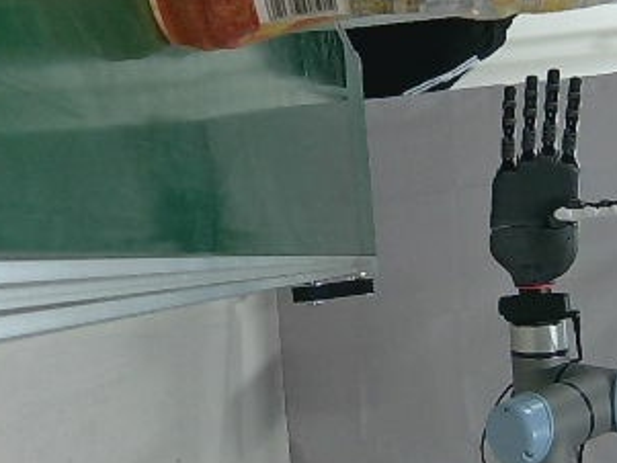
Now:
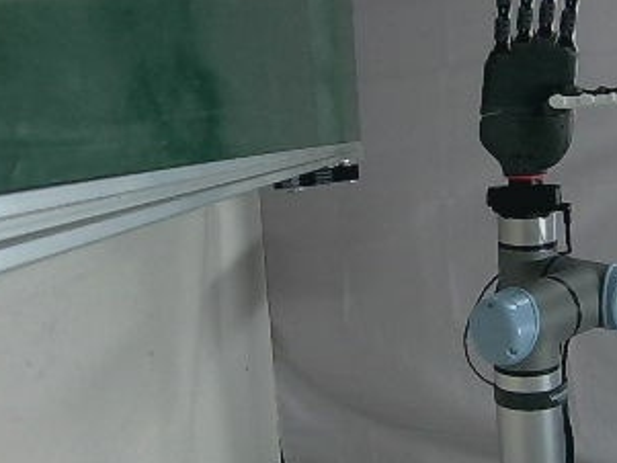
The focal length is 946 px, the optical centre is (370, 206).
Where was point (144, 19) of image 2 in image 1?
[203, 130]
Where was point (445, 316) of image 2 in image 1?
[461, 429]
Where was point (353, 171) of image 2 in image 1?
[369, 284]
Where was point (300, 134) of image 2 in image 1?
[322, 242]
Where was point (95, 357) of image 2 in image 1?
[128, 459]
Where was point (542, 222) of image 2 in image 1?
[552, 329]
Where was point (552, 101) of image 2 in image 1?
[557, 214]
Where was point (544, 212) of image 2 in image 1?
[554, 319]
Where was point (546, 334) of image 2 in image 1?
[560, 438]
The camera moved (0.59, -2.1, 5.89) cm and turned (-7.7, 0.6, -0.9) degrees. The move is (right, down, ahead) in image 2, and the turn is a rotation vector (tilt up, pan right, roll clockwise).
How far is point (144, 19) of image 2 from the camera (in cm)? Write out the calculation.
Match in image 1: (203, 130)
Lens distortion: small
Corrected for the turn = (203, 130) rotated by (7.7, -0.6, 0.9) degrees = (191, -3)
Parallax in x = 191 - 144 = 47 px
Pixels from centre = 191 - 370 = -179 px
Depth = (focal length · move right - pixels from centre · move ahead) / parallax = (946 · 0.59 - (-179) · 5.89) / 47 = (558.14 - (-1054.31)) / 47 = 1612.45 / 47 = 34.3 cm
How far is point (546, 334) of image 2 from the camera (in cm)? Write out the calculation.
Match in image 1: (560, 438)
Lens distortion: small
Corrected for the turn = (560, 438) rotated by (7.7, -0.6, 0.9) degrees = (543, 309)
Parallax in y = 309 - 334 = -25 px
Pixels from centre = 309 - 206 = 103 px
Depth = (focal length · move down - pixels from centre · move ahead) / parallax = (946 · (-2.1) - 103 · 5.89) / (-25) = (-1986.6 - 606.67) / (-25) = -2593.27 / (-25) = 103.7 cm
